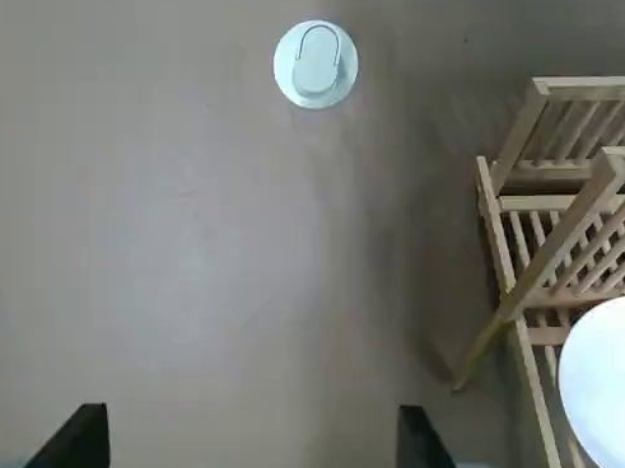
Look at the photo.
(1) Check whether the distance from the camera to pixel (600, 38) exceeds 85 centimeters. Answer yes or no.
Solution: no
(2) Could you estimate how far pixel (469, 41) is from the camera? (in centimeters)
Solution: 57
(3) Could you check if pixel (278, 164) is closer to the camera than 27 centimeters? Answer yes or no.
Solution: no
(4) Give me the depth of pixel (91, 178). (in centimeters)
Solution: 58
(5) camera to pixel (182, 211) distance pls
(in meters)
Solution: 0.59
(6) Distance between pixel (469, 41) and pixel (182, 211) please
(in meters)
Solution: 0.38
